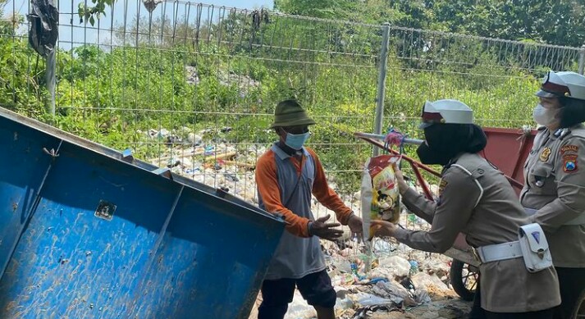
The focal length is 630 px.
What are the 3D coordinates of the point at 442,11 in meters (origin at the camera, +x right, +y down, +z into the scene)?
(7.60, -7.47, 32.00)

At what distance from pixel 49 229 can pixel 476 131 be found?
7.05 feet

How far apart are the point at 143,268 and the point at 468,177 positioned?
163cm

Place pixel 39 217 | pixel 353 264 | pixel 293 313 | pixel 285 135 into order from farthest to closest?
pixel 353 264
pixel 293 313
pixel 285 135
pixel 39 217

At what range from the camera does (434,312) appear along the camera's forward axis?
17.9ft

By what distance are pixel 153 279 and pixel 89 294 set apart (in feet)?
0.97

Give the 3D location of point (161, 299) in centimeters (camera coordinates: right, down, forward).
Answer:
(-63, 68, 304)

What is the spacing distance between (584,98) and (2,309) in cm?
341

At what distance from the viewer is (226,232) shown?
3.12 meters

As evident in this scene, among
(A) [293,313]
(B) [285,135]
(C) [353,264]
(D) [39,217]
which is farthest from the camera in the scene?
(C) [353,264]

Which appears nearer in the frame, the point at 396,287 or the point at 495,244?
the point at 495,244

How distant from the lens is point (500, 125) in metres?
6.87

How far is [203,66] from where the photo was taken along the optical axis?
518 centimetres

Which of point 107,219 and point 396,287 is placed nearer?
point 107,219

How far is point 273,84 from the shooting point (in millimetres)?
5504

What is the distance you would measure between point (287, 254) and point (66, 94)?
226 cm

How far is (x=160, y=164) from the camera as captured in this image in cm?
511

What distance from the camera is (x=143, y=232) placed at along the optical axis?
299 centimetres

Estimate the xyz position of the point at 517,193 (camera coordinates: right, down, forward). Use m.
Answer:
(1.74, 0.26, 4.89)

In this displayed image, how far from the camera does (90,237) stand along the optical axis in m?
2.92

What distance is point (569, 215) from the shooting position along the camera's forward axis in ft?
12.0

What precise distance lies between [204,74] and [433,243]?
266 centimetres
